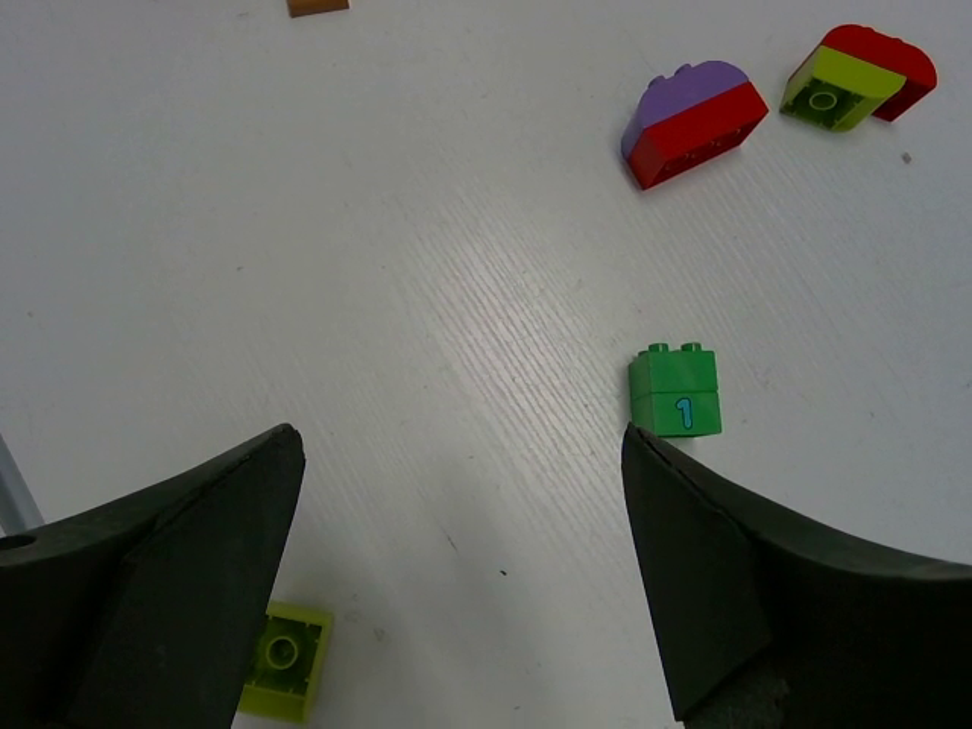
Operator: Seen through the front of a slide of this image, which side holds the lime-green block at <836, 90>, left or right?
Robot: right
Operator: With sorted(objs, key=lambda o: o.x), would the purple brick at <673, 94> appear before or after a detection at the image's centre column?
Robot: after
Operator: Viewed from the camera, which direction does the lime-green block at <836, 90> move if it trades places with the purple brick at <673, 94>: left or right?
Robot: left
